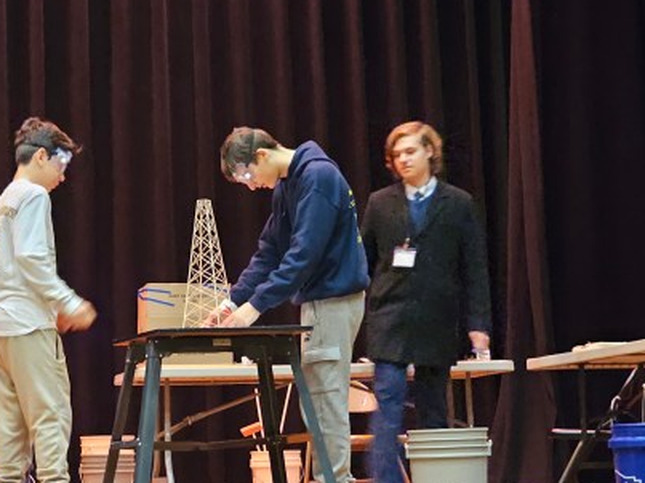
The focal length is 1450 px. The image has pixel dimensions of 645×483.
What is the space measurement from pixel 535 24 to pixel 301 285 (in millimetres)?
3566

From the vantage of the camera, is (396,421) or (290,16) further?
(290,16)

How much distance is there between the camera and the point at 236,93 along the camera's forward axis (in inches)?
321

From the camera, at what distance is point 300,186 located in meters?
5.04

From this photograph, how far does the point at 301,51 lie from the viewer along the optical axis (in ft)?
27.5

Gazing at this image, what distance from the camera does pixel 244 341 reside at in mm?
4672

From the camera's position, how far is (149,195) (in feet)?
26.3

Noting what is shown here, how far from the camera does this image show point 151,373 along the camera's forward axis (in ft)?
14.9

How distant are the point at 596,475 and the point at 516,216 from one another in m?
1.46

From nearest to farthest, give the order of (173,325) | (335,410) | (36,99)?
1. (335,410)
2. (173,325)
3. (36,99)

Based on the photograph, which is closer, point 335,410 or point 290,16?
point 335,410

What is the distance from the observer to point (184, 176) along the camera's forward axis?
8.13 m

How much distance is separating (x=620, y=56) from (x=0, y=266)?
4.59 m

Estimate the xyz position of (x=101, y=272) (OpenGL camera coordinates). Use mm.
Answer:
(-1220, -172, -7947)

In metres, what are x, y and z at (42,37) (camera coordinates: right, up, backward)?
(-1.53, 1.12, -7.87)

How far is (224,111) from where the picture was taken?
823cm

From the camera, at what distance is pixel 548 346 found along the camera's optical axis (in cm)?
770

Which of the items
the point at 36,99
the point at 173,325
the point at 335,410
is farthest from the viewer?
the point at 36,99

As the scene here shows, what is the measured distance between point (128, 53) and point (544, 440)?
10.1 feet

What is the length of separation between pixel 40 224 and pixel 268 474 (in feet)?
7.35

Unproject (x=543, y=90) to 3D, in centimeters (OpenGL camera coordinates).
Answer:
(122, 83, -809)

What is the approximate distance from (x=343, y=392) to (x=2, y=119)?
11.4 ft

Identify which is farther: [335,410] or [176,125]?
[176,125]
